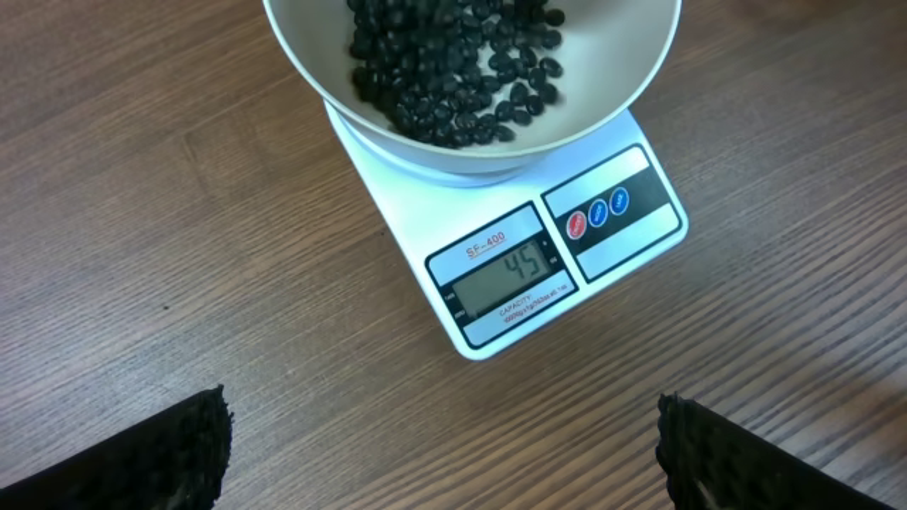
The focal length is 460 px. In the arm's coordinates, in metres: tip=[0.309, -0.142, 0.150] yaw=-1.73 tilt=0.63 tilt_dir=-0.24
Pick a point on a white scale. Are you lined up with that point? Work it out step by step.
White scale: pixel (520, 240)
Spot straight below the gripper: (436, 366)
Error right in the image ≈ 0.044 m
Error up in the image ≈ 0.068 m
Image right, in the arm's axes = (cos(yaw), sin(yaw)) = (cos(-1.73), sin(-1.73)) = (-0.159, -0.987)
Image up, in the arm's axes = (-sin(yaw), cos(yaw)) = (0.987, -0.159)
Move = error right × image right + error up × image up = 0.044 × (-0.159, -0.987) + 0.068 × (0.987, -0.159) = (0.060, -0.054) m
Goal = tip + move = (0.309, -0.142) + (0.060, -0.054) = (0.369, -0.196) m
Length of the move = √(0.060² + (-0.054)²) = 0.081 m
Lined up (within 0.02 m)? 0.081 ≥ 0.02, so no
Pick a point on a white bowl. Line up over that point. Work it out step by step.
White bowl: pixel (618, 30)
Spot straight below the gripper: (436, 366)
Error right in the image ≈ 0.083 m
Error up in the image ≈ 0.161 m
Image right, in the arm's axes = (cos(yaw), sin(yaw)) = (cos(-1.73), sin(-1.73)) = (-0.159, -0.987)
Image up, in the arm's axes = (-sin(yaw), cos(yaw)) = (0.987, -0.159)
Move = error right × image right + error up × image up = 0.083 × (-0.159, -0.987) + 0.161 × (0.987, -0.159) = (0.146, -0.108) m
Goal = tip + move = (0.309, -0.142) + (0.146, -0.108) = (0.455, -0.250) m
Length of the move = √(0.146² + (-0.108)²) = 0.182 m
Lined up before the move (within 0.02 m)? 0.182 ≥ 0.02, so no
